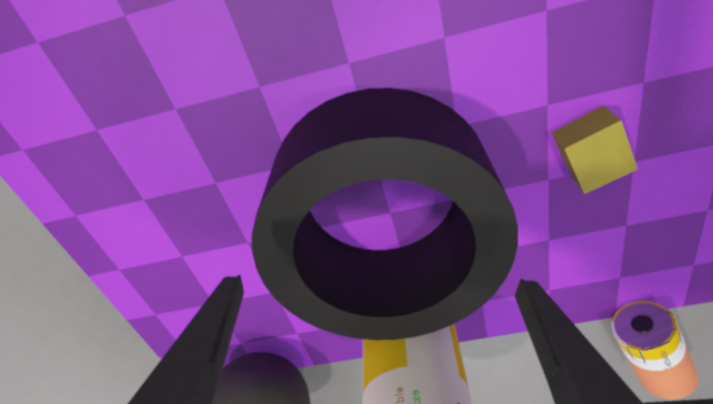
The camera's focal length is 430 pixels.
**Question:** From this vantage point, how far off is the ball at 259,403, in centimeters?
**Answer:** 24.4

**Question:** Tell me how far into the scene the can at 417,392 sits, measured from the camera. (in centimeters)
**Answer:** 18.9

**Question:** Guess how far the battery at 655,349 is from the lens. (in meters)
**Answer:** 0.237

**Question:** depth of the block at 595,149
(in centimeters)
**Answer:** 18.6

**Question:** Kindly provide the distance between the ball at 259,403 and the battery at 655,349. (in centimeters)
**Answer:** 22.4

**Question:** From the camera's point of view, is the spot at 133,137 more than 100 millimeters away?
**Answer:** yes

